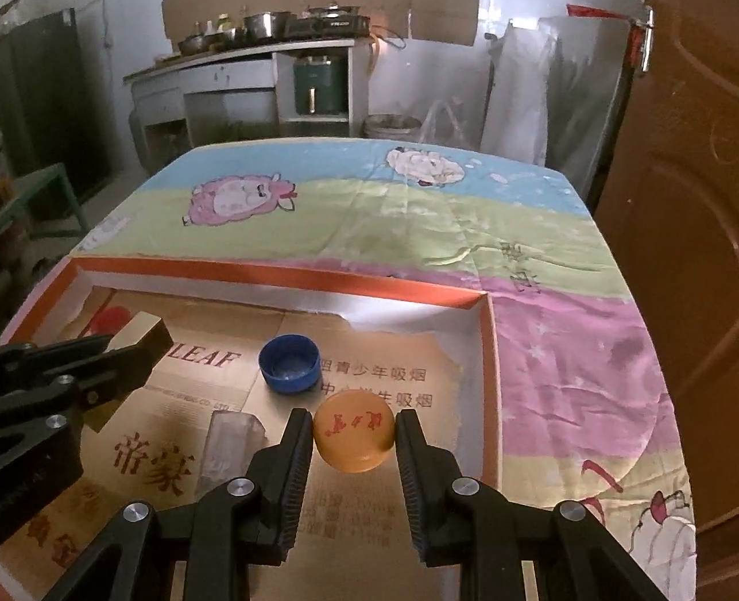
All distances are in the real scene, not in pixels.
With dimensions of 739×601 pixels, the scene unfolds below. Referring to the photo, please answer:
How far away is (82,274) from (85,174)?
2.598m

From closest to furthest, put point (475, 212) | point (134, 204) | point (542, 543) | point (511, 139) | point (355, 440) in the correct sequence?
point (542, 543)
point (355, 440)
point (475, 212)
point (134, 204)
point (511, 139)

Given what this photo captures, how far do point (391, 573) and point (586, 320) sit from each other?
0.649ft

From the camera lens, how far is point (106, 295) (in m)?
0.220

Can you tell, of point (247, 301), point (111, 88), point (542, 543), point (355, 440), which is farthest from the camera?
point (111, 88)

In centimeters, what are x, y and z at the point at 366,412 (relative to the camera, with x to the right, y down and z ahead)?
(-0.1, 3.9, 11.9)

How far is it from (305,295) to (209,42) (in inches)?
66.85

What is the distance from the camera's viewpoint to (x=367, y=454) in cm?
11.0

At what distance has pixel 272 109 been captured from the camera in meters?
1.581

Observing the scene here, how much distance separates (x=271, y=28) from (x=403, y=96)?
770 mm

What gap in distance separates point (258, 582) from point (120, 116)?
284.6cm

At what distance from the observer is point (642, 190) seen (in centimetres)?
57.9

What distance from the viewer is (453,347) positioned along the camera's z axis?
182 millimetres

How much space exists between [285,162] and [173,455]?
0.336 metres

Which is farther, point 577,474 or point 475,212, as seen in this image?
point 475,212

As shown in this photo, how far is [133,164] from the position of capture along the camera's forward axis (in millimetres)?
2097

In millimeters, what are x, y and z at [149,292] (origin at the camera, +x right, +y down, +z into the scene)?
(-157, -8, 219)

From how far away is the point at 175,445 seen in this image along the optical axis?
0.140 m

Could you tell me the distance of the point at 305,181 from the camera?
1.114 feet

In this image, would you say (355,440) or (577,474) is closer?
(355,440)

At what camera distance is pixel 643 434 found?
0.149 meters

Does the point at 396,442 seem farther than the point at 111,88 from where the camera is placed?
No

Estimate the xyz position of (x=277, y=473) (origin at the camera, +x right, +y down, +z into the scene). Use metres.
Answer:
(-0.023, 0.044, 0.081)
